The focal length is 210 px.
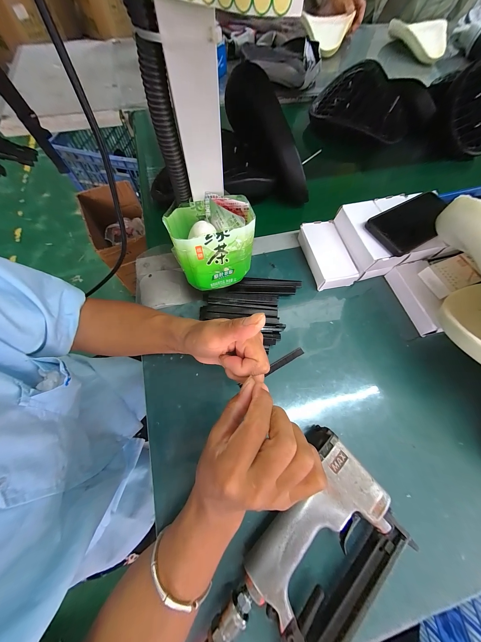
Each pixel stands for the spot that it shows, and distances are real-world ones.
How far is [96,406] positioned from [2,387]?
0.668 ft

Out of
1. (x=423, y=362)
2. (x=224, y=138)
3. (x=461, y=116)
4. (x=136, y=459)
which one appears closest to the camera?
(x=423, y=362)

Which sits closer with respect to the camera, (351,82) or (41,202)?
(351,82)

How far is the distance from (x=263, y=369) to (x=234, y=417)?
4.6 cm

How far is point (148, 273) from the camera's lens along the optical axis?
36.3 centimetres

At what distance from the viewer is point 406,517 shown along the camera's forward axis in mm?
245

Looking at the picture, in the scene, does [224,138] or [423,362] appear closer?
[423,362]

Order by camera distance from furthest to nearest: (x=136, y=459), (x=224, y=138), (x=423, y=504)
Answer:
(x=224, y=138) → (x=136, y=459) → (x=423, y=504)

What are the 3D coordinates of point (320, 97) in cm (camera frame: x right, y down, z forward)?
(23.6, -66.3, 60.8)

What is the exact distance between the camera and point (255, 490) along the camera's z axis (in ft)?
0.446

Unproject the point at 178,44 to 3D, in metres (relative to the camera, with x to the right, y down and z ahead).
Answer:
(-0.044, -0.198, 0.147)

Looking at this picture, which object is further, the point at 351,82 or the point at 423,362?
the point at 351,82

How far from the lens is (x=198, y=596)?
17.7cm

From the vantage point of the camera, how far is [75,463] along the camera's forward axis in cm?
29.7

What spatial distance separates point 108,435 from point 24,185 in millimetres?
2291

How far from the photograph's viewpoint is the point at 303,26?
2.733ft

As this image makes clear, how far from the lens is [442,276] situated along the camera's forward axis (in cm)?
32.4

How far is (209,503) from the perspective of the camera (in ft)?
0.537

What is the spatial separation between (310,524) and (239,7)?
1.364 ft

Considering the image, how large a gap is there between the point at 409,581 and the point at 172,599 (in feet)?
0.830

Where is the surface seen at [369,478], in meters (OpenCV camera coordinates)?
(0.142, 0.173, 0.226)

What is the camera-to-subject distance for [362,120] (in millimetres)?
561

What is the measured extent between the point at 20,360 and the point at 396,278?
1.745 ft
